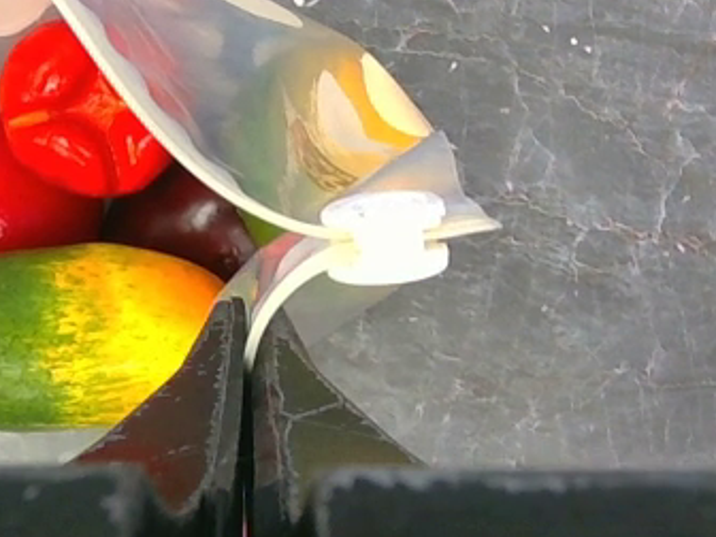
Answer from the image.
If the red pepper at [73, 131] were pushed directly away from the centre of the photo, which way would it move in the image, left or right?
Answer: Left.
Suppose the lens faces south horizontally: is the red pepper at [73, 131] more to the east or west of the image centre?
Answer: East.
